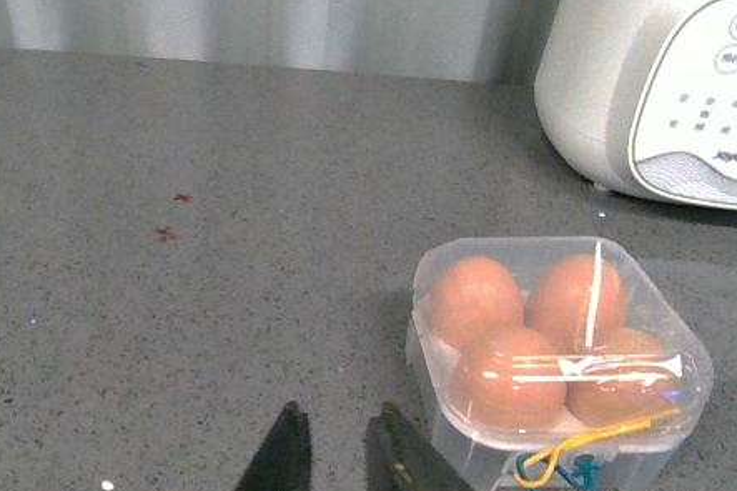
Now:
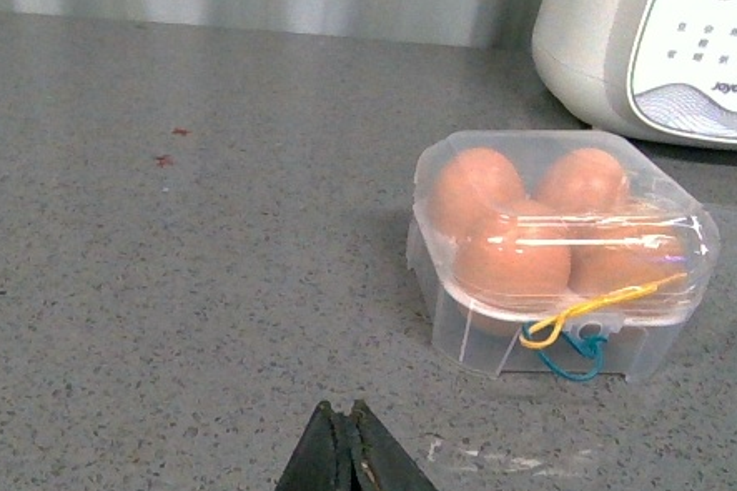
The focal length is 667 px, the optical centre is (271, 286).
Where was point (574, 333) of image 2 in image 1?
[569, 463]
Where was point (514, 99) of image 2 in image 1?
[516, 148]
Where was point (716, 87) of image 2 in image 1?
[717, 156]
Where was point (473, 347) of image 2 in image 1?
[469, 462]
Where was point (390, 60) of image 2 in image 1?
[392, 100]
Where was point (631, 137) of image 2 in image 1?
[633, 198]
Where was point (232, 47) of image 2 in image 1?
[233, 87]
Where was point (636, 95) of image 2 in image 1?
[637, 162]
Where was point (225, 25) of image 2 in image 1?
[226, 61]
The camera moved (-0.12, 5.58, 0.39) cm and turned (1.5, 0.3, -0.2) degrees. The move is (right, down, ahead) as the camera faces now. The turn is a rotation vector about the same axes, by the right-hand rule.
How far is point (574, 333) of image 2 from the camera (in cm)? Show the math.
Match in image 1: (569, 463)
Lens distortion: small
Without the rotation = (569, 463) rotated by (-1.5, -0.3, 0.2) degrees = (566, 482)
Parallax in y = 482 - 333 = 149 px
Pixels from centre = 482 - 286 = 196 px
Depth = (focal length * move down - pixels from centre * move ahead) / parallax = (667 * 5.58 - 196 * 0.39) / 149 = (3721.86 - 76.44) / 149 = 3645.42 / 149 = 24.5 cm
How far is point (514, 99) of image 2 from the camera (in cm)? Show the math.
Match in image 1: (516, 148)
Lens distortion: small
Without the rotation = (516, 148) rotated by (-1.5, -0.3, 0.2) degrees = (511, 167)
Parallax in y = 167 - 99 = 68 px
Pixels from centre = 167 - 286 = -119 px
Depth = (focal length * move down - pixels from centre * move ahead) / parallax = (667 * 5.58 - (-119) * 0.39) / 68 = (3721.86 - (-46.41)) / 68 = 3768.27 / 68 = 55.4 cm
